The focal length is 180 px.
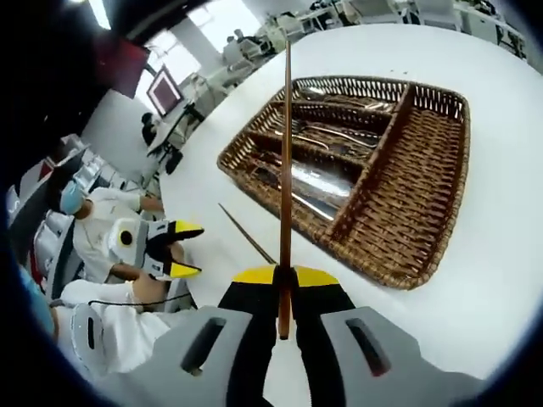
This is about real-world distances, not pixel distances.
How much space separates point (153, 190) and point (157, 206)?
232.7 centimetres

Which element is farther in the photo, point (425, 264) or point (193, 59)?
point (193, 59)

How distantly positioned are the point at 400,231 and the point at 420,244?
0.03 meters

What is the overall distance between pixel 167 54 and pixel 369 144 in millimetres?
4336

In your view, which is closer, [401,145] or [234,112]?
[401,145]

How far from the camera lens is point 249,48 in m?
2.82

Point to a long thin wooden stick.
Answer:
[285, 170]

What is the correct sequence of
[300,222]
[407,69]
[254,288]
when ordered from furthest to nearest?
[407,69], [300,222], [254,288]

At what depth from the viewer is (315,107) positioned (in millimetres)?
258

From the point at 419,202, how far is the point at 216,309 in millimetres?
190

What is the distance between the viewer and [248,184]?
8.98 inches

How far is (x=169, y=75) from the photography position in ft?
1.89

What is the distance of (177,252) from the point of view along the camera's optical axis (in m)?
0.27

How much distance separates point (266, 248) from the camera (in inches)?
8.92

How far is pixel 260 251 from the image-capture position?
0.743 feet

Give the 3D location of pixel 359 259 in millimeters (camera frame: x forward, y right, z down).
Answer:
(118, 57, 52)

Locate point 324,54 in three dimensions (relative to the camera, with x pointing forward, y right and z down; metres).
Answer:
(0.480, 0.146, -0.466)

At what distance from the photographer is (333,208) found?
0.20 metres
